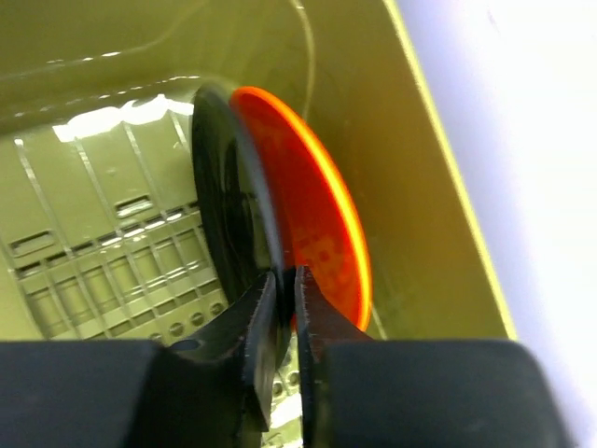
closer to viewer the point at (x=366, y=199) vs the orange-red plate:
the orange-red plate
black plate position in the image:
(x=224, y=205)
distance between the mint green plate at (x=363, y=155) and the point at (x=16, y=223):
can't see any mint green plate
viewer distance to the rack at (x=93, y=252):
0.240 metres
